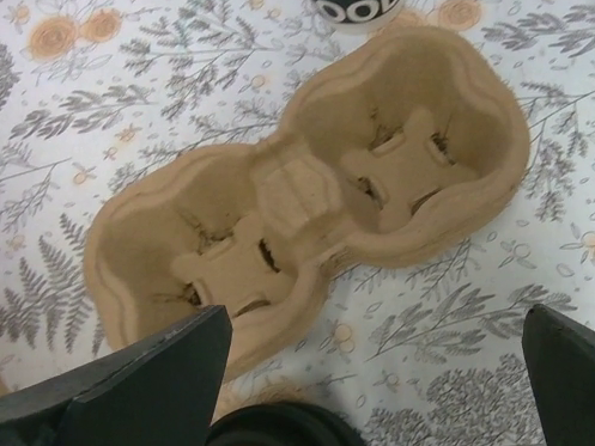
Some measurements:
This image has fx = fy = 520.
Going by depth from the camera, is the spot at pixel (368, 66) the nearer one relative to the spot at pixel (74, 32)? yes
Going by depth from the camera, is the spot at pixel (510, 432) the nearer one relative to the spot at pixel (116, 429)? no
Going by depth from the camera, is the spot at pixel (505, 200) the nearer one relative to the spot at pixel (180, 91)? yes
